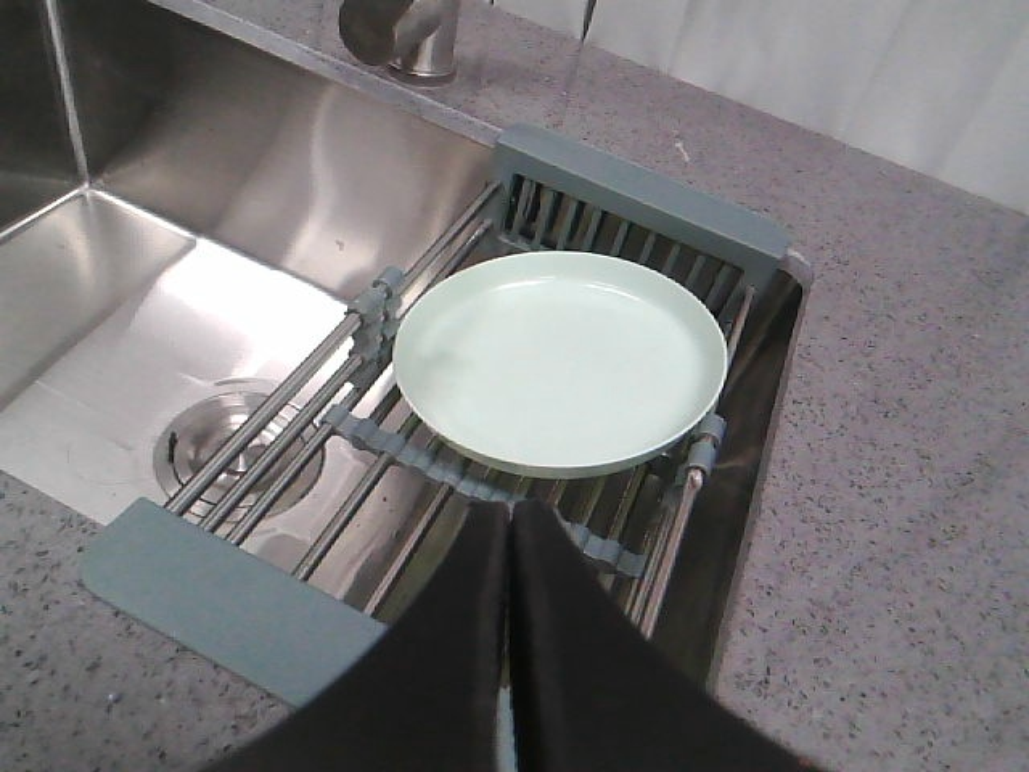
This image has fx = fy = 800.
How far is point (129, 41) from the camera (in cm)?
58.8
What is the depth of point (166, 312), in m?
0.621
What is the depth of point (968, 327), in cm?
46.7
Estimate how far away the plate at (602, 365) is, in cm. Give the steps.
Real size ≈ 17.5 cm
Opposite edges: (394, 365), (725, 365)
Size in the image = 725 − 394 = 331 px
Distance = focal length × real size ÷ size in the image = 800 × 17.5 ÷ 331 = 42.3 cm
